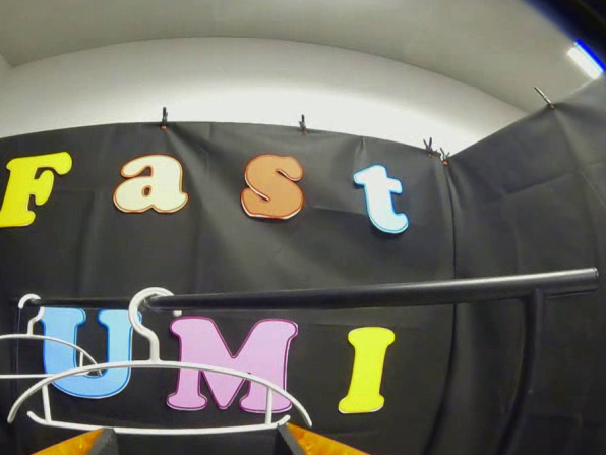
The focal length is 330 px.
pixel (x=54, y=79) depth value: 1.109 meters
nearer item, the rail seen at (x=373, y=292) vs pixel (x=190, y=46): the rail seen at (x=373, y=292)
depth of pixel (x=331, y=328): 0.936 meters
